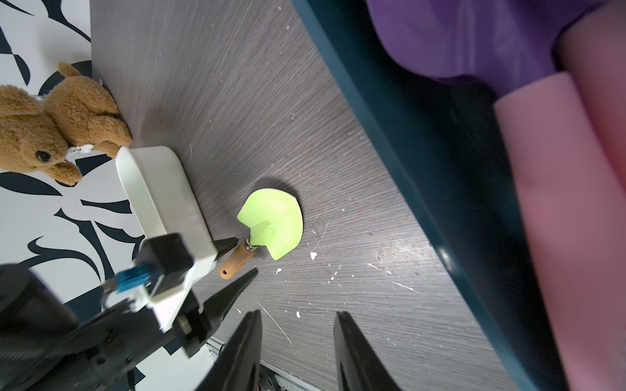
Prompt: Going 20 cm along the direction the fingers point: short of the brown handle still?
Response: Nope

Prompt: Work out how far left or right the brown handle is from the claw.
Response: It comes to 8.0 cm left.

